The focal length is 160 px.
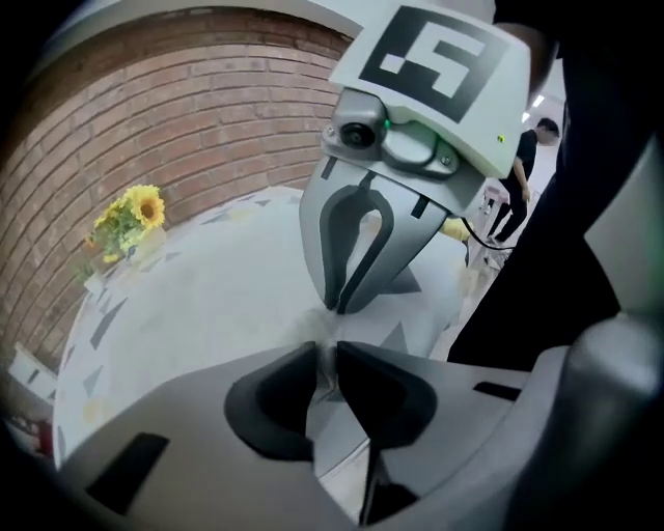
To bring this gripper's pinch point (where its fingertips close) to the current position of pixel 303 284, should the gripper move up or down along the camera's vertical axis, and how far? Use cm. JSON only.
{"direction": "up", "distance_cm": 3.4}

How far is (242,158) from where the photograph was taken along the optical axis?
0.410 m

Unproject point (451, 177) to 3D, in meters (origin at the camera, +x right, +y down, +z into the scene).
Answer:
(0.082, -0.059, 0.080)

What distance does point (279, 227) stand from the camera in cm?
27.0

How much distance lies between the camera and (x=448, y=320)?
119mm

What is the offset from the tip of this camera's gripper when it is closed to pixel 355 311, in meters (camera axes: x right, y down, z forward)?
(0.014, -0.016, 0.014)

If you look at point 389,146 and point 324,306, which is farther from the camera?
point 324,306

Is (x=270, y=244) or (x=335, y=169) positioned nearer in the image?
(x=335, y=169)

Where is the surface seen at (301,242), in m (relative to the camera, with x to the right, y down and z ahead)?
(-0.041, -0.035, 0.226)

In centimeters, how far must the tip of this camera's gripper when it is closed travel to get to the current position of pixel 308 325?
3.0

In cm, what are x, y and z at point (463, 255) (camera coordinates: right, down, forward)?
(18.9, -1.5, 18.1)

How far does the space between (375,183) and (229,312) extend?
175 millimetres

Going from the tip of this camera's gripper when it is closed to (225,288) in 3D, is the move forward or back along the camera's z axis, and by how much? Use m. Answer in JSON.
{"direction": "forward", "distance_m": 0.055}

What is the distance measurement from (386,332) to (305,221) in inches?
4.37

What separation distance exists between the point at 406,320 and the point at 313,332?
7.8 centimetres

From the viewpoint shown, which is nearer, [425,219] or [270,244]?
[425,219]

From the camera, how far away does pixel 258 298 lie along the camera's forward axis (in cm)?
15.2

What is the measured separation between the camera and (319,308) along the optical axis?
139 millimetres

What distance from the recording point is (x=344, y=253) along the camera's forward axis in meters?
0.142

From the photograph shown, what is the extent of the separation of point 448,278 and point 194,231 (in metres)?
0.502

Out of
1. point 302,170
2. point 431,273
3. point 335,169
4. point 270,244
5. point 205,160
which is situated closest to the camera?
point 335,169

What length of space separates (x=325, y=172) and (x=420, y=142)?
0.072 m

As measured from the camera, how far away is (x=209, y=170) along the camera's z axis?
0.362 metres

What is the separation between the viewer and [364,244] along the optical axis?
8.37 inches

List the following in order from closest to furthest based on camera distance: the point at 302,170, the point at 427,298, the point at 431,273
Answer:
the point at 427,298, the point at 431,273, the point at 302,170

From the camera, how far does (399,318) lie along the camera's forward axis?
122mm
